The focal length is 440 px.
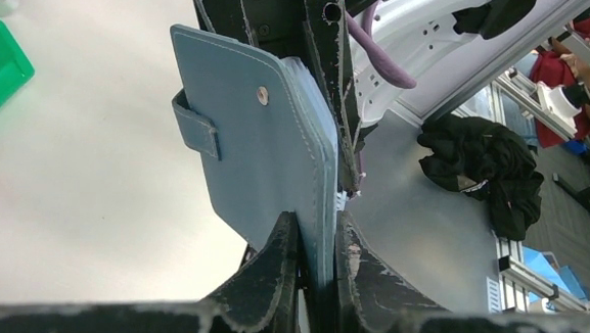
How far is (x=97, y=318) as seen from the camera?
0.115 feet

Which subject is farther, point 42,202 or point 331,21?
point 42,202

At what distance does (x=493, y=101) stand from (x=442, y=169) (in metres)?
0.521

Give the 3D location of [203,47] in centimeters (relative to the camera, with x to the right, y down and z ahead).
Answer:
(-2.7, -3.6, 13.4)

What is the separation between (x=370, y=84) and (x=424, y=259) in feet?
1.225

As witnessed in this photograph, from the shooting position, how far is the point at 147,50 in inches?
26.56

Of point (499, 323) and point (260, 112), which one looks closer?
point (499, 323)

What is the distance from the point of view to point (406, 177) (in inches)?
33.69

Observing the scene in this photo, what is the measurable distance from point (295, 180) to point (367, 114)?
47.7cm

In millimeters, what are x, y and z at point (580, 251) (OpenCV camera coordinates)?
(2004, 599, 2964)

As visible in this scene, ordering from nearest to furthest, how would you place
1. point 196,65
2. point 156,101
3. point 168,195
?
point 196,65, point 168,195, point 156,101

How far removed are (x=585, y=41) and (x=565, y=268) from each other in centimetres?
193.2

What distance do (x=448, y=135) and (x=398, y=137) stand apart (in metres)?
0.106

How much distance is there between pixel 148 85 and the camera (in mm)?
644

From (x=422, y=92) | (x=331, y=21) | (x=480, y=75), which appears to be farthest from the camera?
(x=422, y=92)

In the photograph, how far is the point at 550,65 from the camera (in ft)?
5.008

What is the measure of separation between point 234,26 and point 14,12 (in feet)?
1.743

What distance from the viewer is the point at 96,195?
1.724ft

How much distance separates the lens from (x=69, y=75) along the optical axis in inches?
23.07

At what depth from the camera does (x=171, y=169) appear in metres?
0.594

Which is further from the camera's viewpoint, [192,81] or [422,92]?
[422,92]

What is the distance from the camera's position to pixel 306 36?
0.200 m

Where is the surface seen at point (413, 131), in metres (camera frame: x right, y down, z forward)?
(0.261, -0.078, 0.955)
